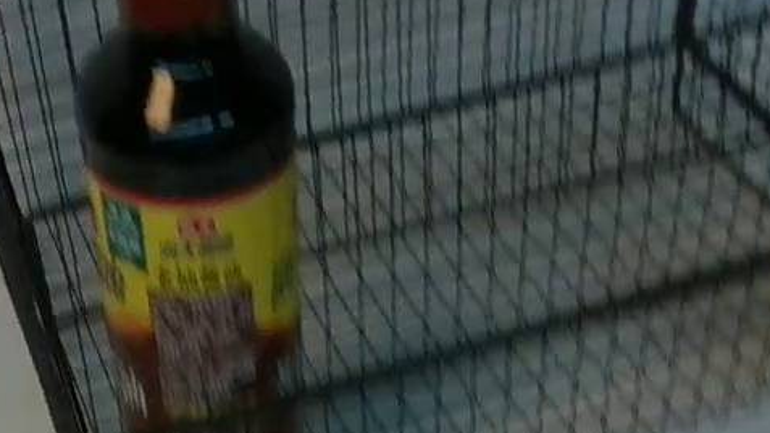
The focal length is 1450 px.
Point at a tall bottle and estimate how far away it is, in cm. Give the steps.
Pixel: (186, 112)
Endpoints: (86, 161), (293, 152)
Size in the image = √((293 - 86)² + (161 - 152)²) = 207 px
Actual size ≈ 5.9 cm
Depth = focal length × actual size / size in the image = 1450 × 5.9 / 207 = 41.3 cm
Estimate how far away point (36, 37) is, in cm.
65.0
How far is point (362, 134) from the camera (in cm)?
73.3
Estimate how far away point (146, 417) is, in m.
0.477
